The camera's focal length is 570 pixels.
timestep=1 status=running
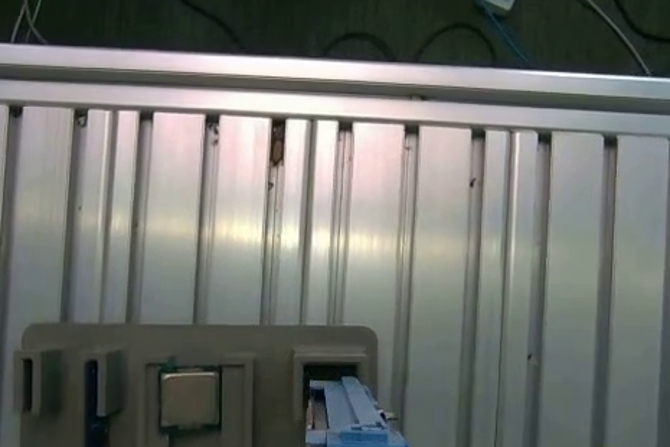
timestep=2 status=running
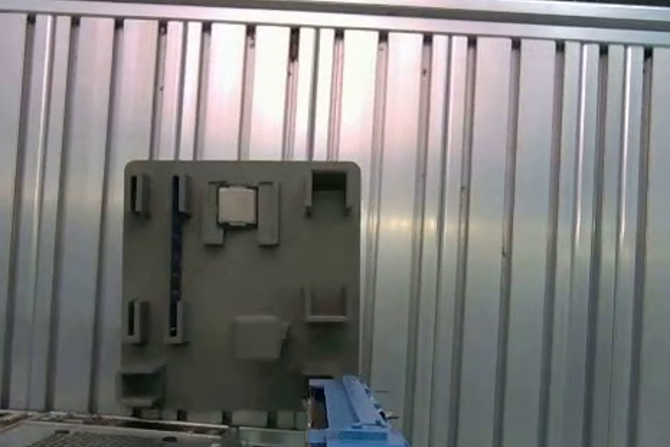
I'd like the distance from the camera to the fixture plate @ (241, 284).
19.6 inches.

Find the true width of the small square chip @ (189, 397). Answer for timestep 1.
1.3 inches.

